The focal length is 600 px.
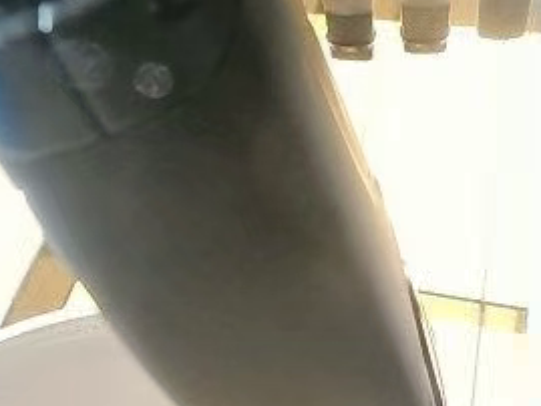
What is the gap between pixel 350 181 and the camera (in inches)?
2.93

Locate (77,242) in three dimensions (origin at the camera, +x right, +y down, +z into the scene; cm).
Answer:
(-2.0, 0.4, 6.9)

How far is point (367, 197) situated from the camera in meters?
0.079

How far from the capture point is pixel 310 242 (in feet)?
0.233

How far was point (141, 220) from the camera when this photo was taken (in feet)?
0.212

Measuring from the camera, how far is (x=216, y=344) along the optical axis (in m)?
0.076

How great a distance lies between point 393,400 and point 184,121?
2.25 inches

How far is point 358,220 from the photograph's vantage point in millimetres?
76

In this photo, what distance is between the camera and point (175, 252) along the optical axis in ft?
0.220

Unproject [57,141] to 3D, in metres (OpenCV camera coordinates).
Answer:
(-0.020, -0.006, 0.061)

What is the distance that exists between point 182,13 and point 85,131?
0.047 feet

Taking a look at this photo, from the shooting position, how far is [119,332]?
8.0cm

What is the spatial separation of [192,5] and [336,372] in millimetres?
53

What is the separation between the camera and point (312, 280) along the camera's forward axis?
2.90 inches

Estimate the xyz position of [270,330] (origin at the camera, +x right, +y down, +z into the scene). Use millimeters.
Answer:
(0, 15, 76)
